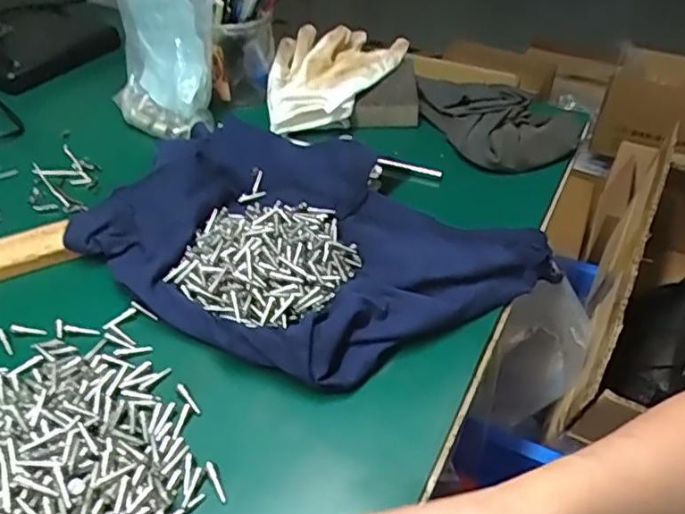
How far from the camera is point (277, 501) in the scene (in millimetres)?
329

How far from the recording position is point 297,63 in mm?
665

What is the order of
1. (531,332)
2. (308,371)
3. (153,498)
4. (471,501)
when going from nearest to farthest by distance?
(471,501)
(153,498)
(308,371)
(531,332)

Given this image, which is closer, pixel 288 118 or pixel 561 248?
pixel 288 118

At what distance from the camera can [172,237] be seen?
0.46 meters

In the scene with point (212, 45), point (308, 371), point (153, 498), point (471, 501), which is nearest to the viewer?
point (471, 501)

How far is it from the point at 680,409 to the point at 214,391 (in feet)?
0.90

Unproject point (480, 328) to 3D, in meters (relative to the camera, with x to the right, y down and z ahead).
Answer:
(0.096, 0.049, 0.413)

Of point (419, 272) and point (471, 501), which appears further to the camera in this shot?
point (419, 272)

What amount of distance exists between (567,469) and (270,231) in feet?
0.85

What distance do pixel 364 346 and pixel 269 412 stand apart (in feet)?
0.25

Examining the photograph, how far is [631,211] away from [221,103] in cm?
45.0

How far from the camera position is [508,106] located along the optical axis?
22.58 inches

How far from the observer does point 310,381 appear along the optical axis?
0.37 m

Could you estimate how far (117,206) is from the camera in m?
0.48

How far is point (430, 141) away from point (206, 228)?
0.811 feet

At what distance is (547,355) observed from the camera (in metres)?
0.63

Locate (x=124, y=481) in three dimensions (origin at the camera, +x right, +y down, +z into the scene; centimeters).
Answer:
(-11.9, 12.3, 32.7)

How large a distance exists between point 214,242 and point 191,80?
0.693ft

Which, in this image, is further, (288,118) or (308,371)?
(288,118)

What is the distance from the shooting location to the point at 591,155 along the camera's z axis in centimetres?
135.1

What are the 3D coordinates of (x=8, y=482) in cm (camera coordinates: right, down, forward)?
(-17.5, 11.8, 31.3)

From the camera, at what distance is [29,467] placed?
32.3 centimetres
